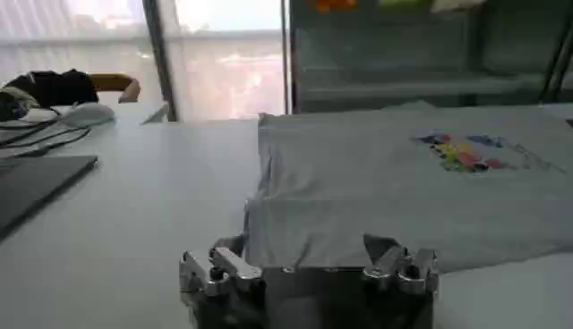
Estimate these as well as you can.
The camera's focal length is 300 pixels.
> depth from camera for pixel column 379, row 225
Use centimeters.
29.3 centimeters
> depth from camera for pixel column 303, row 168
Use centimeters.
41.3 centimeters
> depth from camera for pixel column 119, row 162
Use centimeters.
45.6 centimeters
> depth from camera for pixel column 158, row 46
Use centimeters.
161.6 centimeters
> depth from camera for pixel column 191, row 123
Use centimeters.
62.0 centimeters
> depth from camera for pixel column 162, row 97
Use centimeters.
173.7 centimeters
